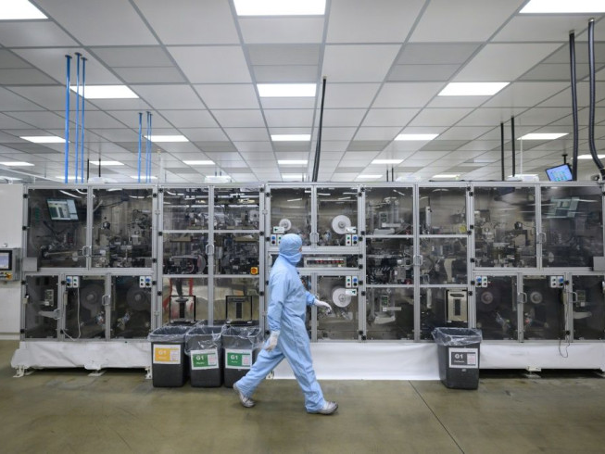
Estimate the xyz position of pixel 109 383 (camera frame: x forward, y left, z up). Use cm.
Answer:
(289, 178, -144)

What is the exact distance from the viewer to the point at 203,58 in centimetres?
288

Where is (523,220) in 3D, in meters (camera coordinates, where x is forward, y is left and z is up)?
(3.25, -2.27, 0.07)

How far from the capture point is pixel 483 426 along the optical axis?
7.49ft

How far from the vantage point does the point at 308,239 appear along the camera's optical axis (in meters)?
3.21

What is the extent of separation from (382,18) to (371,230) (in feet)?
5.90

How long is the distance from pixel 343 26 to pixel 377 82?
3.27 ft

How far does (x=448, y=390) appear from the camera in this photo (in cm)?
280

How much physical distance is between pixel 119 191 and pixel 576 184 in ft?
15.0

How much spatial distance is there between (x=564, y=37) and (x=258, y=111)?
3.10 m

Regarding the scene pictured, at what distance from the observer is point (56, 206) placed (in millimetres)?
3219

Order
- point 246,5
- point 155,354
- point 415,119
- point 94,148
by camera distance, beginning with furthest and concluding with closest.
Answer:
point 94,148 > point 415,119 > point 155,354 > point 246,5

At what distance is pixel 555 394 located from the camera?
2.73 m

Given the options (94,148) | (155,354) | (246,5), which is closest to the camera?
(246,5)

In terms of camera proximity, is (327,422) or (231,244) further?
(231,244)

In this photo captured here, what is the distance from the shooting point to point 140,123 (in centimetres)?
442

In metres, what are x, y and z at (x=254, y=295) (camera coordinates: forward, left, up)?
(3.19, 0.49, -0.69)

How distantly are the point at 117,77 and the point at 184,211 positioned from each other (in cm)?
153

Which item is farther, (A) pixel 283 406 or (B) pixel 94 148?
(B) pixel 94 148

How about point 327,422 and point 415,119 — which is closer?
point 327,422

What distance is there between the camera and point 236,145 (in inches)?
221

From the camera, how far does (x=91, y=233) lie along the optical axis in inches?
122

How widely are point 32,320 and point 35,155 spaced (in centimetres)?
466
